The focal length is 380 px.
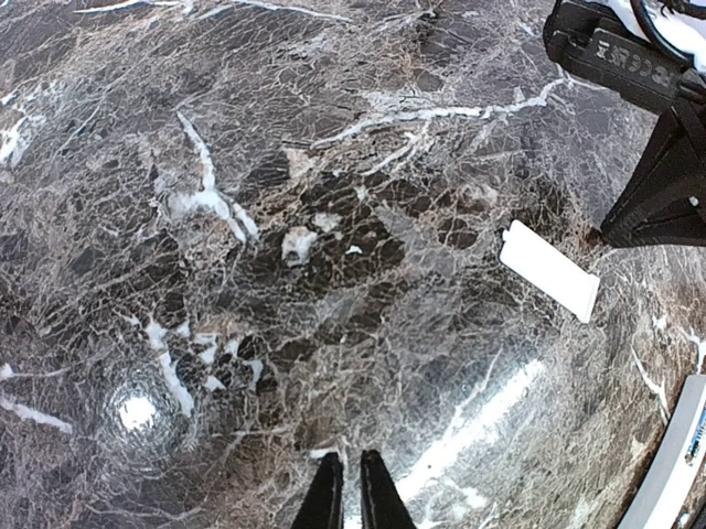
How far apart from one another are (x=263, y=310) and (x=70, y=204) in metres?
0.100

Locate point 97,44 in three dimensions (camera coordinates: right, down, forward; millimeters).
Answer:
(-134, -121, 152)

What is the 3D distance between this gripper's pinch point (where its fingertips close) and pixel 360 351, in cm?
5.6

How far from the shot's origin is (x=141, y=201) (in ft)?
0.463

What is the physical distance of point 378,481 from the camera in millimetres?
74

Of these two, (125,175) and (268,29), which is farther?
(268,29)

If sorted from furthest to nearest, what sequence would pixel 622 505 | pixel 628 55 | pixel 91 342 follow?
pixel 622 505
pixel 91 342
pixel 628 55

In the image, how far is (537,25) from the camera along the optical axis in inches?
8.38

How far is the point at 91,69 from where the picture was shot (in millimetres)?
148

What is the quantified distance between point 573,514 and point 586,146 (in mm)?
213

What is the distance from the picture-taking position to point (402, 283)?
6.02 inches

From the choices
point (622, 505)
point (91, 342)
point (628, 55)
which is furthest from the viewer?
point (622, 505)

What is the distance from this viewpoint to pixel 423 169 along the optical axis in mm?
166

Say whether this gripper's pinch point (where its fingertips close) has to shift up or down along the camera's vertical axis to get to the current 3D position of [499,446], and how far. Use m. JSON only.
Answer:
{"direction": "down", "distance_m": 0.026}

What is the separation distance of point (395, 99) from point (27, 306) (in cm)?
19.6

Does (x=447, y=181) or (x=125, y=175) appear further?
(x=447, y=181)

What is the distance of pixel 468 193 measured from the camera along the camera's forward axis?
168mm

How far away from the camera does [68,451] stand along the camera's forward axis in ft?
0.374

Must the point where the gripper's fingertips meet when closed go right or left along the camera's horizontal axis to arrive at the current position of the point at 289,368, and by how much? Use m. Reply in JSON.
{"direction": "left", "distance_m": 0.023}

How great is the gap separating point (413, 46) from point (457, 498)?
8.92 inches

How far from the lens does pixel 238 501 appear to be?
124 millimetres

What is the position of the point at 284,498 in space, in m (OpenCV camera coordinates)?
(-0.023, 0.090, 0.127)

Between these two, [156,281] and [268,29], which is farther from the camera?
[268,29]

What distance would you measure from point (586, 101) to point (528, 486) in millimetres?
236

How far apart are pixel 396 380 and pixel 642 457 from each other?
17.5 centimetres

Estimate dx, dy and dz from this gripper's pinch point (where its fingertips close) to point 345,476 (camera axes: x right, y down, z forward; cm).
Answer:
(-0.2, 2.9, 4.1)

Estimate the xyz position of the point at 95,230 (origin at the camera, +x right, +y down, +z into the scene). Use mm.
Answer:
(-104, -15, 135)
